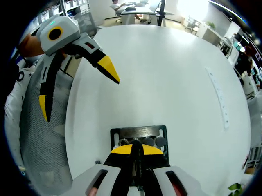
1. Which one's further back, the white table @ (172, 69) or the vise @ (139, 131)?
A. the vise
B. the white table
B
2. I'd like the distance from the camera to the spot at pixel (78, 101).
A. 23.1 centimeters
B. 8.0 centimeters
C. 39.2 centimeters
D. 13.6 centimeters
A
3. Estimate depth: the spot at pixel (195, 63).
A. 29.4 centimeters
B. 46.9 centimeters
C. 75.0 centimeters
A
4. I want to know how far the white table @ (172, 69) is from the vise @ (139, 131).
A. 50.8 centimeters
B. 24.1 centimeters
B
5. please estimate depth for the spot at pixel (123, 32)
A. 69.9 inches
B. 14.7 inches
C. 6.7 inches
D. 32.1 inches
B
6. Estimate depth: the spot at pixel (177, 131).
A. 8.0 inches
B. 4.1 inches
A
